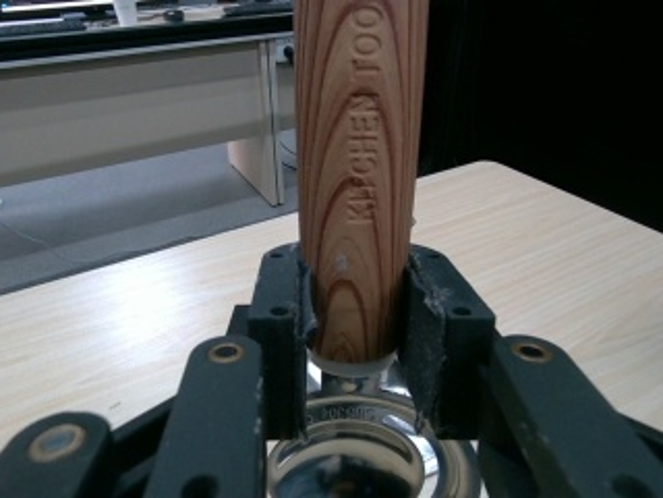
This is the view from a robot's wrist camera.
<question>Is the handle @ (x=359, y=177) less than 0.2 m from the camera? Return a boolean.</question>
<answer>true</answer>
<question>What's the front-to-back distance from point (x=506, y=411) to point (x=444, y=34), relative to the camera? Give it in meters. Tell me briefly.</question>
<answer>The gap is 1.302 m.</answer>
<question>Please determine how far apart the handle @ (x=359, y=177) and point (x=7, y=25) are. Give it in meters. Tell me briefly.</question>
<answer>I get 1.703 m.</answer>
